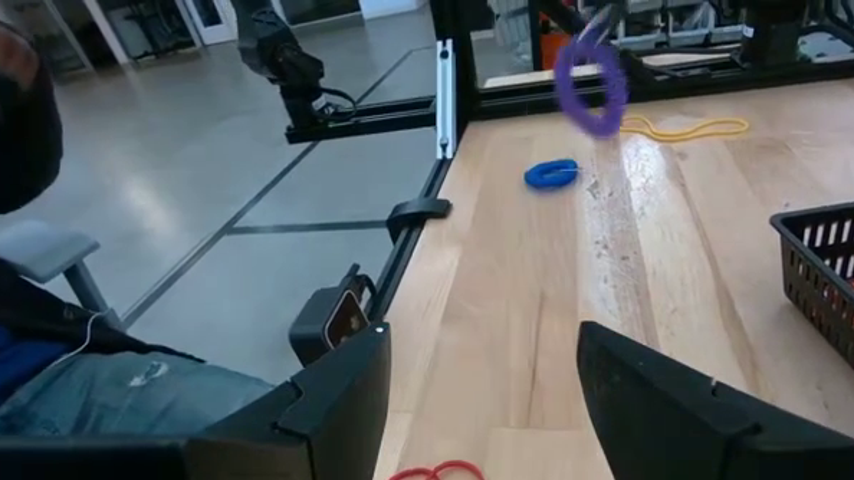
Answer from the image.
Find the left/right offset of the black basket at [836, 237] relative to the tips of the gripper.
(1) right: 21.7cm
(2) left: 21.7cm
1
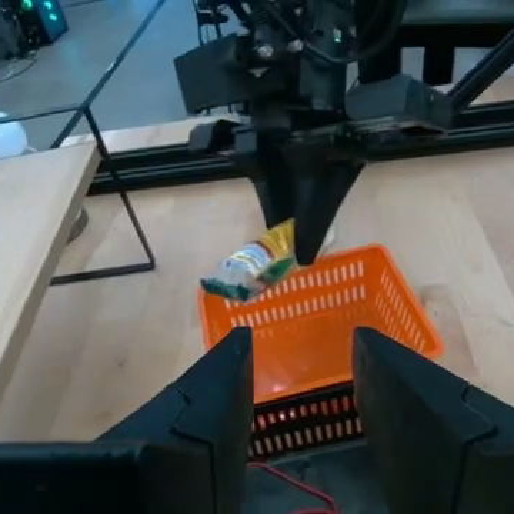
Find the left/right offset of the black basket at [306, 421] relative to the tips of the gripper.
(1) right: 2.1cm
(2) left: 2.1cm
1
